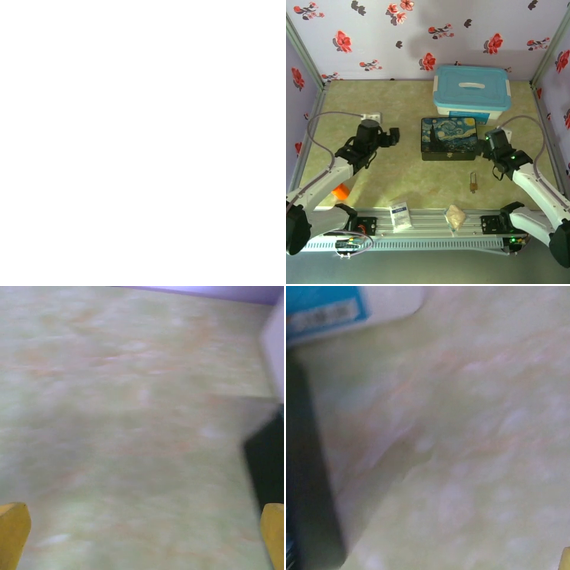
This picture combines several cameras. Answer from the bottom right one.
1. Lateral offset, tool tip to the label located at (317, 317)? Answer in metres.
0.07m left
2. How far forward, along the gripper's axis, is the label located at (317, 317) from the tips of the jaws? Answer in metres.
0.18m
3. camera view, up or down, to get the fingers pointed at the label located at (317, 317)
up
